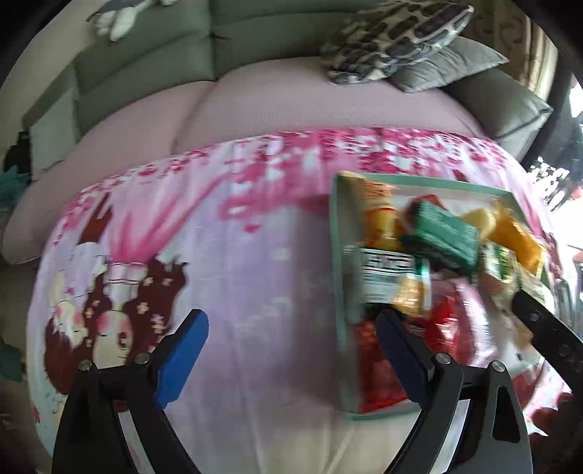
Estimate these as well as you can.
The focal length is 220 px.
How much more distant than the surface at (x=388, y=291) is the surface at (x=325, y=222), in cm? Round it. 8 cm
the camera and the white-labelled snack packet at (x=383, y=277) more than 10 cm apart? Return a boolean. true
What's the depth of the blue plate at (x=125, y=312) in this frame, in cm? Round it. not in view
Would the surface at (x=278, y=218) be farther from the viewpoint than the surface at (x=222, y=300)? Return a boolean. true
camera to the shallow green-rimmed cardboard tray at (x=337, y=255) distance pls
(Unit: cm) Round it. 18 cm
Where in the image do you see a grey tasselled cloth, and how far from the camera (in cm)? no grey tasselled cloth in this image
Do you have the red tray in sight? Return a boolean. false
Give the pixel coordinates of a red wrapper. (x=368, y=372)
